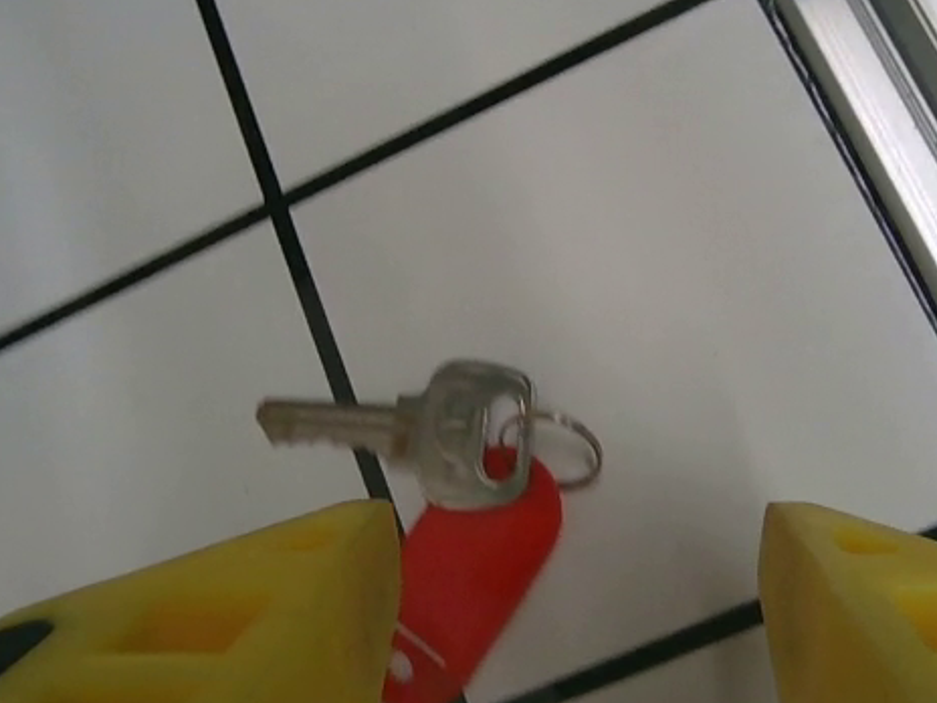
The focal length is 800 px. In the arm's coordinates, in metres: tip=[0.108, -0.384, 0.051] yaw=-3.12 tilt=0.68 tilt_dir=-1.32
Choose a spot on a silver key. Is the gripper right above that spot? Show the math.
Silver key: pixel (435, 431)
Spot straight below the gripper: (624, 501)
Error right in the picture ~ -0.033 m
Error up in the picture ~ 0.012 m
Picture right, in the arm's axes = (cos(yaw), sin(yaw)) = (cos(-3.12), sin(-3.12)) = (-1.000, -0.022)
Picture up, in the arm's axes = (-sin(yaw), cos(yaw)) = (0.022, -1.000)
Move = error right * picture right + error up * picture up = -0.033 * (-1.000, -0.022) + 0.012 * (0.022, -1.000) = (0.033, -0.011) m
Target = tip + move = (0.108, -0.384) + (0.033, -0.011) = (0.141, -0.395) m
Length of the move = sqrt(0.033**2 + (-0.011)**2) = 0.035 m
Lined up (within 0.02 m)? 0.035 >= 0.02, so no
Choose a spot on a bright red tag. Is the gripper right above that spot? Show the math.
Bright red tag: pixel (471, 562)
Spot straight below the gripper: (624, 501)
Error right in the picture ~ -0.026 m
Error up in the picture ~ -0.009 m
Picture right, in the arm's axes = (cos(yaw), sin(yaw)) = (cos(-3.12), sin(-3.12)) = (-1.000, -0.022)
Picture up, in the arm's axes = (-sin(yaw), cos(yaw)) = (0.022, -1.000)
Move = error right * picture right + error up * picture up = -0.026 * (-1.000, -0.022) + (-0.009) * (0.022, -1.000) = (0.026, 0.010) m
Target = tip + move = (0.108, -0.384) + (0.026, 0.010) = (0.134, -0.374) m
Length of the move = sqrt(0.026**2 + 0.010**2) = 0.028 m
Lined up (within 0.02 m)? 0.028 >= 0.02, so no
